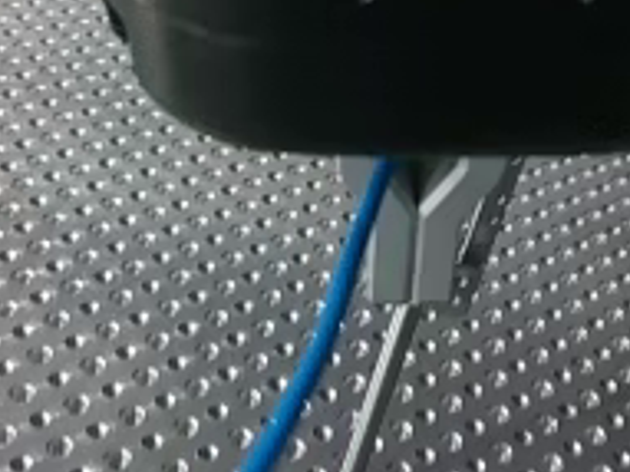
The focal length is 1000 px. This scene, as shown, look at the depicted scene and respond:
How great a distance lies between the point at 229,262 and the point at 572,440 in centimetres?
16.5

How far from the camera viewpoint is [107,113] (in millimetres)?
517

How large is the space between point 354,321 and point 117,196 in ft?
0.414

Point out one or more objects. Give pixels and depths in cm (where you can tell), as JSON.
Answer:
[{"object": "thin post", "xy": [371, 410], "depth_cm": 31.9}, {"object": "blue cable", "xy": [288, 410]}]

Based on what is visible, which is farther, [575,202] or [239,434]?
[575,202]

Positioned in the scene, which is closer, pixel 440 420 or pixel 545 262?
pixel 440 420

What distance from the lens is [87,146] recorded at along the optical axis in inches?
19.42

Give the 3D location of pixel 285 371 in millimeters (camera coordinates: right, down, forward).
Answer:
(-12, 54, 399)

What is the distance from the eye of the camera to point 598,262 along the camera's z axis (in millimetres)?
503

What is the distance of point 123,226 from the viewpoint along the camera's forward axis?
0.449 meters

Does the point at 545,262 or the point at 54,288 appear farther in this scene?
the point at 545,262

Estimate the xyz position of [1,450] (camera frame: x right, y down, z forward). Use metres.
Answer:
(-0.106, 0.073, 0.344)

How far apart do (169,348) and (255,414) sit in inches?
1.79

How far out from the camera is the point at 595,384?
0.428 metres

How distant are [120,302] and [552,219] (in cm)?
23.3

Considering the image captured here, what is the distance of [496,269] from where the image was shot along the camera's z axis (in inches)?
18.78

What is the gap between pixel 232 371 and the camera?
395mm

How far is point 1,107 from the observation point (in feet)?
1.647
